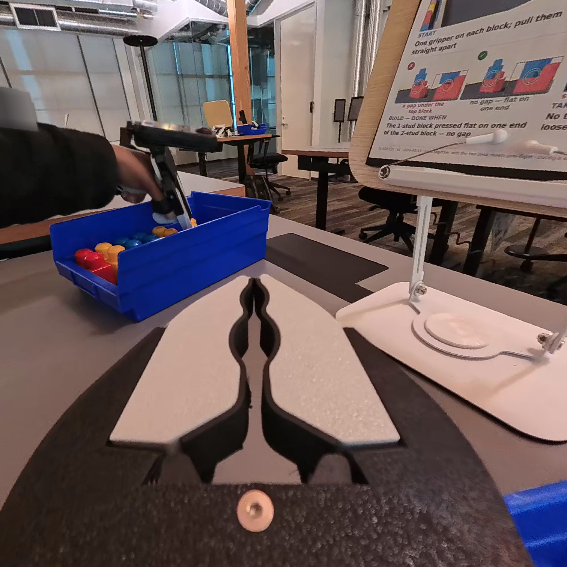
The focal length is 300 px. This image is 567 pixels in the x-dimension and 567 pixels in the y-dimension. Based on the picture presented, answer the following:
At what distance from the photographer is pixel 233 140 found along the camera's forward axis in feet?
10.54

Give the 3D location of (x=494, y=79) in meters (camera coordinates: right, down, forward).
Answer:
(0.168, -0.164, 0.273)

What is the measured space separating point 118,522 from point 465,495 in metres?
0.06

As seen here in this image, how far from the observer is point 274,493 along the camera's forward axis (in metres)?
0.05

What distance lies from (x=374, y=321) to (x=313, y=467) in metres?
0.32

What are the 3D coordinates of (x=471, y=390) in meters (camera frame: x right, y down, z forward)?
(0.162, 0.096, 0.278)

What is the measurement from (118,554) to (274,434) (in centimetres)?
3.9

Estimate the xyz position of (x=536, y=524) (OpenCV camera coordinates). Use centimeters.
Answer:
(8.6, 8.4, 11.0)

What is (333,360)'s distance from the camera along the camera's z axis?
0.277 feet

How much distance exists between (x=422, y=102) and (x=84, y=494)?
378 millimetres

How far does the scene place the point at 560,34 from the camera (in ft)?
0.80

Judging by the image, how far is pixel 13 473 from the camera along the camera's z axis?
20.0 centimetres

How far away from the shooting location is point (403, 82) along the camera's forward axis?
330mm

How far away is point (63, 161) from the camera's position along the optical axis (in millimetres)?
367

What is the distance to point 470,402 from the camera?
26.7 centimetres

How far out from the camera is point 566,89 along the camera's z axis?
240 mm

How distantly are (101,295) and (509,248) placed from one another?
2.84 m
